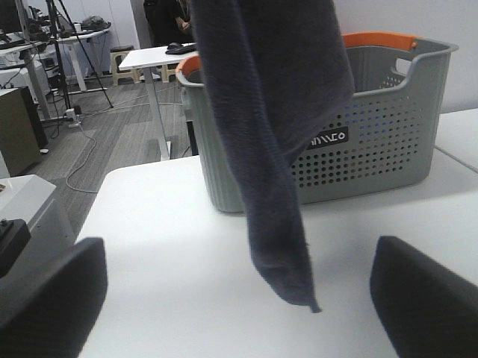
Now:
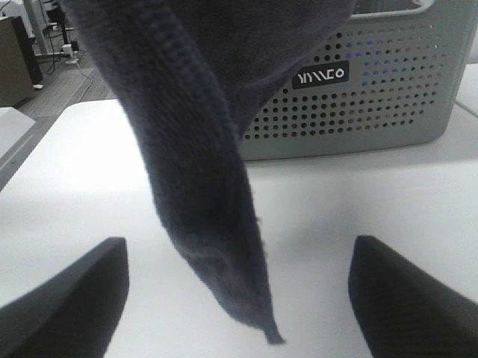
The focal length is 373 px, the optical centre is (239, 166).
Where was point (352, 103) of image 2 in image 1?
[353, 157]
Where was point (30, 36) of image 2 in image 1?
[34, 103]
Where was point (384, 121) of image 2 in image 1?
[379, 169]
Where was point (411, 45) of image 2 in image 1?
[395, 111]
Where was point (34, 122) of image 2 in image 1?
[55, 187]
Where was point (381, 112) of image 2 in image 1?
[376, 162]
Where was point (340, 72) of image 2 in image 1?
[341, 135]
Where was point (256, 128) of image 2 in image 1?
hidden
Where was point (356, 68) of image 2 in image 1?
[354, 131]
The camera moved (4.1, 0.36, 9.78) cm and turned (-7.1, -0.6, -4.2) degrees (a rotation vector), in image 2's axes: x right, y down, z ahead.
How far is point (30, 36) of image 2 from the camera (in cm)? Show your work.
In image 1: (34, 103)
Lens distortion: small
With the camera's turn undone = (34, 103) rotated by (7.1, 0.6, 4.2) degrees = (40, 39)
Parallax in x = 40 - 30 = 10 px
Pixels from centre = 40 - 239 = -199 px
Depth = (focal length · move right - pixels from centre · move ahead) / parallax = (373 · 4.1 - (-199) · 9.78) / 10 = (1529.3 - (-1946.22)) / 10 = 3475.52 / 10 = 347.6 cm
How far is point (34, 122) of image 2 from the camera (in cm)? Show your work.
In image 1: (55, 187)
Lens distortion: small
With the camera's turn undone = (55, 187) rotated by (7.1, 0.6, 4.2) degrees = (60, 127)
Parallax in x = 60 - 34 = 26 px
Pixels from centre = 60 - 239 = -179 px
Depth = (focal length · move right - pixels from centre · move ahead) / parallax = (373 · 4.1 - (-179) · 9.78) / 26 = (1529.3 - (-1750.62)) / 26 = 3279.92 / 26 = 126.2 cm
